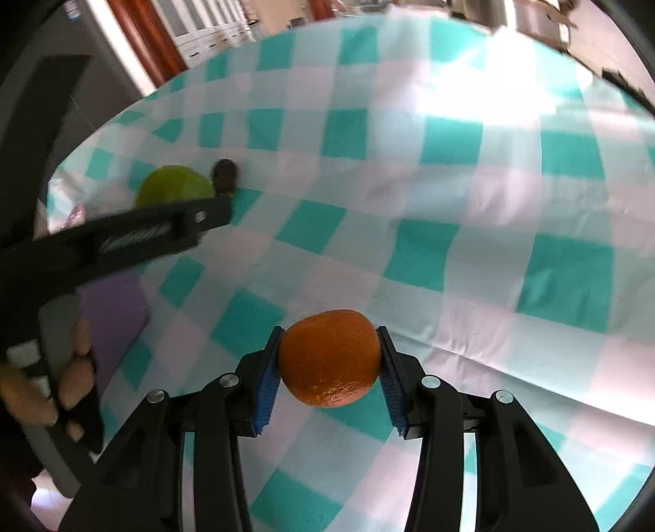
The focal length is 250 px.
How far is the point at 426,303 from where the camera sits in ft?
0.575

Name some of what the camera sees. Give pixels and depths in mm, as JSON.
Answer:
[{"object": "orange", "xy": [329, 357], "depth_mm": 90}]

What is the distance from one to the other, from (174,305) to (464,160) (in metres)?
0.325

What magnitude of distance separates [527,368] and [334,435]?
0.132 metres

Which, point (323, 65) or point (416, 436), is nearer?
point (416, 436)

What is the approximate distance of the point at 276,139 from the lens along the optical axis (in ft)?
0.911

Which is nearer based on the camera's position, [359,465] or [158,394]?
[158,394]

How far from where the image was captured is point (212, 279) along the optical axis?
9.59 inches

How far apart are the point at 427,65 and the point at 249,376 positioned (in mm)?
276

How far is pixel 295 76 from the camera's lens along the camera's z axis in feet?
0.773

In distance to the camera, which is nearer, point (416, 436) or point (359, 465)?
point (416, 436)

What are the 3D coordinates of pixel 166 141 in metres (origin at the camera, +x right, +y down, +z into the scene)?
(-0.283, -0.227, 0.328)

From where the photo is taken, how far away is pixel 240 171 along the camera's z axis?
0.310m

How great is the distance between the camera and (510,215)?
139 mm

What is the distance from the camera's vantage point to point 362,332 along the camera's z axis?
98 millimetres

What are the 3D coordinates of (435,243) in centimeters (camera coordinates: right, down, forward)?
(8.3, -2.3, 18.4)

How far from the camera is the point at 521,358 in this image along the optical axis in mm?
105

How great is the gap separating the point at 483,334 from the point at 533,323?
0.036 metres
